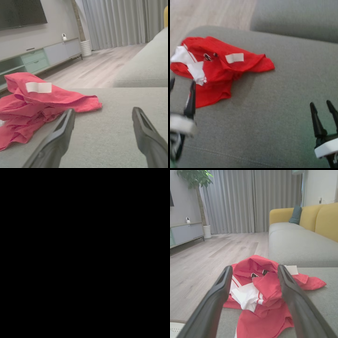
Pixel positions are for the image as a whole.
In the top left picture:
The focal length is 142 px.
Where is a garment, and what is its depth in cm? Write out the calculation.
Location: (38, 107)
Edges: (13, 73), (39, 128)
Span in pixels = sqrt((39 - 13)^2 + (128 - 73)^2) = 61 px
Physical span: about 14.9 cm
Depth = focal length * physical span / span in pixels = 142 * 14.9 / 61 = 34.7 cm
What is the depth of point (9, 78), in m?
0.34
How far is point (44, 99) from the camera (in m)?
0.34
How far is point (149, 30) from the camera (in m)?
3.39
